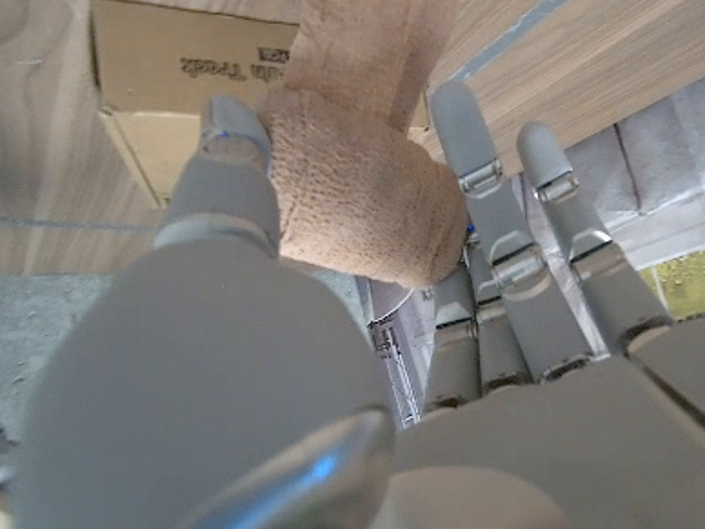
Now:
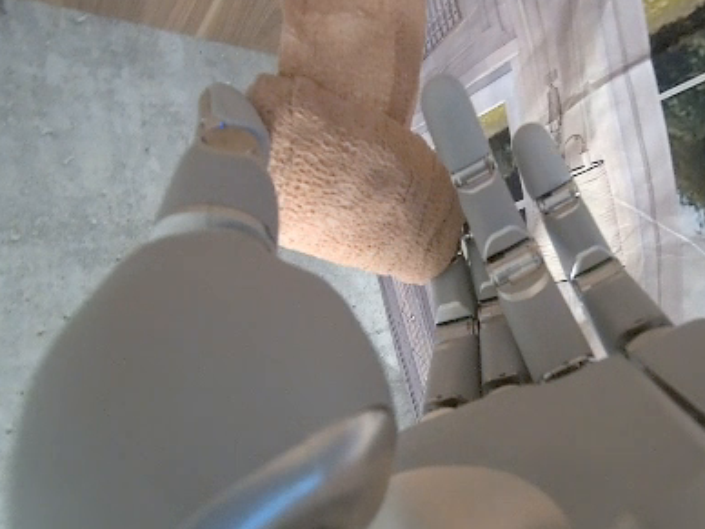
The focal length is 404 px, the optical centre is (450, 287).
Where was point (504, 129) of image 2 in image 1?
hidden
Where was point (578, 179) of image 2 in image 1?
hidden
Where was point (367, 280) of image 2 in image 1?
hidden
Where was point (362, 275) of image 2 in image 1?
hidden
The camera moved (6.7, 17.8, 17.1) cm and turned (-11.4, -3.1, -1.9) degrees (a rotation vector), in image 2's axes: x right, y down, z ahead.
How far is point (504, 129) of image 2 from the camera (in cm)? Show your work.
Match in image 1: hidden, so can't triangulate
Depth ≈ 54.2 cm
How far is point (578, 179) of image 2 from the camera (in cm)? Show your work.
Match in image 1: hidden, so can't triangulate
Depth ≈ 45.3 cm
